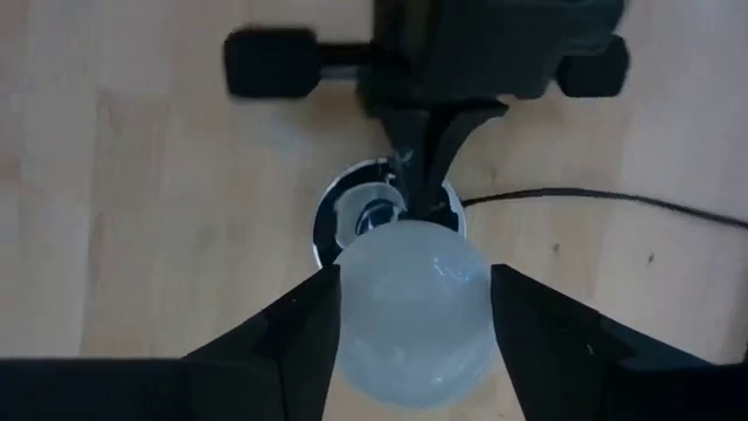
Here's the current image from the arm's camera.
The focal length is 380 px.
**What's the fingertip-to-target distance if the target is the lightbulb? [inches]**
0.8 inches

